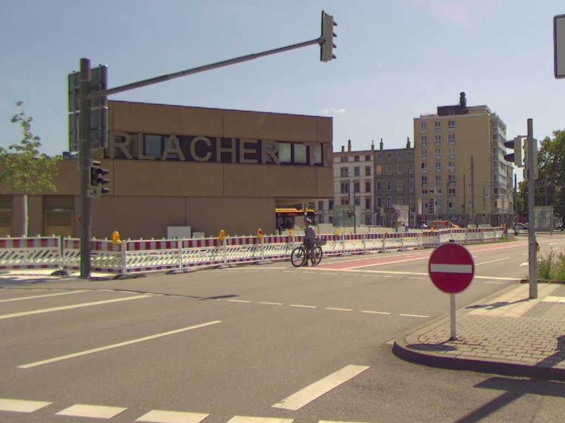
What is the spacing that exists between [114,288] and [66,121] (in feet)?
28.7

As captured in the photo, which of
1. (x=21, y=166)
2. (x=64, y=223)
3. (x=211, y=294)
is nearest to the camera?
(x=211, y=294)

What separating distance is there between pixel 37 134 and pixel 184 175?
9.36 meters

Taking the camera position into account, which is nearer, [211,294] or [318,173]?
[211,294]

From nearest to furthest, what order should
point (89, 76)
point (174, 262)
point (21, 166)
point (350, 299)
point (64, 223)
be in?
point (350, 299) < point (89, 76) < point (174, 262) < point (21, 166) < point (64, 223)

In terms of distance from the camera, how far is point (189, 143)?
104 ft

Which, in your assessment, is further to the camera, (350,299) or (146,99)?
(146,99)

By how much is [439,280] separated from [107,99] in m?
27.0

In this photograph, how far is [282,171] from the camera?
3306 centimetres

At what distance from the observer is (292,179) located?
33.3 m

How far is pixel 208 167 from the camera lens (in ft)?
105

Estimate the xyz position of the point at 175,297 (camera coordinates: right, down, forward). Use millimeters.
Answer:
(-1886, 1513, 10871)

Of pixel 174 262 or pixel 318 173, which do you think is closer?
pixel 174 262

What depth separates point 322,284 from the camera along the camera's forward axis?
41.6 feet

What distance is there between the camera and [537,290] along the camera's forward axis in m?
11.1

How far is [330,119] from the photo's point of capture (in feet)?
111

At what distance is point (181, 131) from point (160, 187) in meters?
3.14

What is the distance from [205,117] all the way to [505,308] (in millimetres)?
25204

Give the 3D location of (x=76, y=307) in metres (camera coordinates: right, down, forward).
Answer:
(-3.24, 1.50, 9.92)

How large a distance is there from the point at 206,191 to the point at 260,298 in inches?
854

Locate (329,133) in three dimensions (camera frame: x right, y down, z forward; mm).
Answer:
(2846, -4487, 33899)

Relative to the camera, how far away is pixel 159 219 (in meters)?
31.2

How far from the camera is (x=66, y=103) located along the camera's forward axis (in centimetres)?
1917
